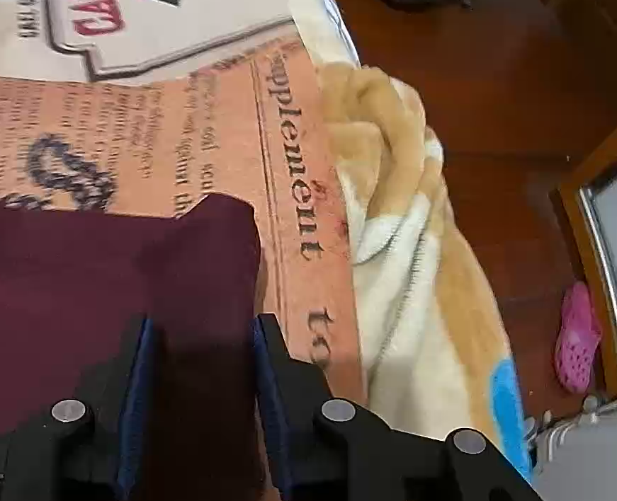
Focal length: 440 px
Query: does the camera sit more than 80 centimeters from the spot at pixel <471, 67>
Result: yes
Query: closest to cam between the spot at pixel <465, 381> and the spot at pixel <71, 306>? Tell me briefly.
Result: The spot at pixel <71, 306> is closer to the camera.
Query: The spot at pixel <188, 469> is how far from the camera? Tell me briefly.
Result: I'd estimate 11.0 centimeters.
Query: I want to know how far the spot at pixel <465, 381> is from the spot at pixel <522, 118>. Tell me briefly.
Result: About 115.1 centimeters, straight-line.
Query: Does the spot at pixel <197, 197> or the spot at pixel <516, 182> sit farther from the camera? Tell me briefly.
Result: I'd go with the spot at pixel <516, 182>.
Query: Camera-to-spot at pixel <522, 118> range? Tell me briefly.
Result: 112.0 centimeters or so.
